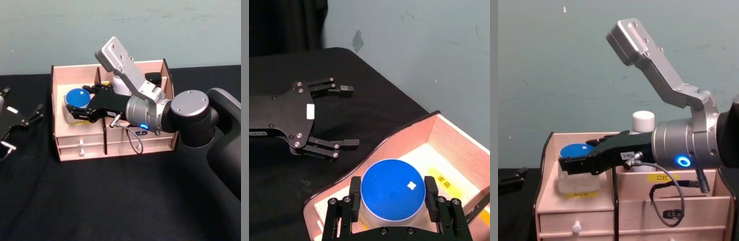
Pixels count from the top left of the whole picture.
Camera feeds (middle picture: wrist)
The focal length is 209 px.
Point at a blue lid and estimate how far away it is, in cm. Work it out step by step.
Location: (392, 189)
Edges: (361, 190), (425, 190)
Size in pixels = 425 - 361 = 64 px
True size ≈ 4.6 cm
Depth = focal length · true size / size in pixels = 209 · 4.6 / 64 = 15.0 cm
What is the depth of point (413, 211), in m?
0.142
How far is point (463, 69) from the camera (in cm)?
40.7
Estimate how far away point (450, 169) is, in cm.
27.1
